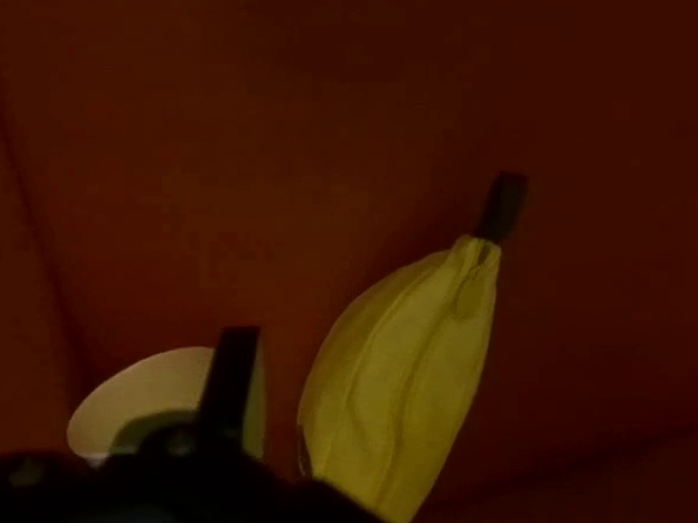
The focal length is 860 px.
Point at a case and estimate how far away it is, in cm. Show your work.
Pixel: (395, 382)
Edge pixels: (352, 302), (484, 363)
Span in the image = sqrt((484 - 352)**2 + (363 - 302)**2) = 145 px
Real span ~ 7.8 cm
Distance = focal length * real span / span in the image = 860 * 7.8 / 145 = 46.3 cm
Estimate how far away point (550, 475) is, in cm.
53.6
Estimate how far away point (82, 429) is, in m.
0.441
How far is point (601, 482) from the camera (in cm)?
52.5
